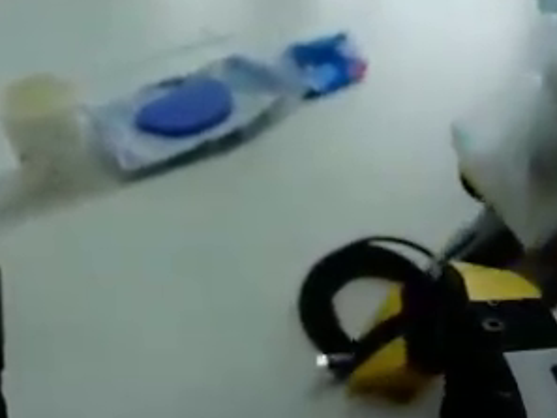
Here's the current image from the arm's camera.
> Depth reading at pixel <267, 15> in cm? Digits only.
64.8
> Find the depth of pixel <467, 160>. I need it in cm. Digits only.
15.1
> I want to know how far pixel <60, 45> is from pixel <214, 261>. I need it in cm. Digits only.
42.8
